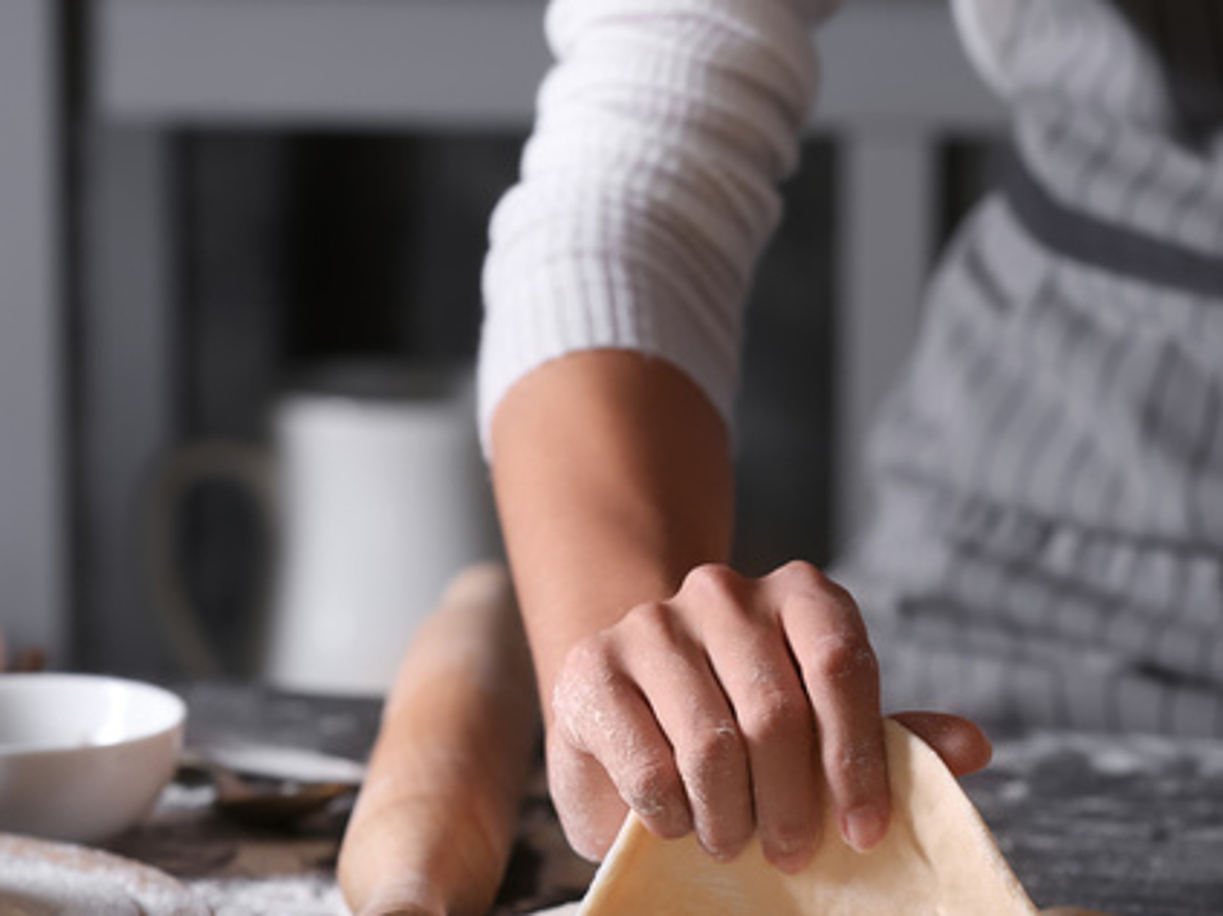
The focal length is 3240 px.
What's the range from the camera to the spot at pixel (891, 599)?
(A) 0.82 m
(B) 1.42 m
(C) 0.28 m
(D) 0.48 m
B

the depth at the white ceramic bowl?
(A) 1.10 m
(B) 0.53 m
A

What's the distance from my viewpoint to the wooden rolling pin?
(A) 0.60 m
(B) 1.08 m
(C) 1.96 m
B

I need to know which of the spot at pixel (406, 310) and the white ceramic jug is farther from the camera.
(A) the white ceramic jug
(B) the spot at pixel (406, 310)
B

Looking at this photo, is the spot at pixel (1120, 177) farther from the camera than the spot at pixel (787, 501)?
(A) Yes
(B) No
B

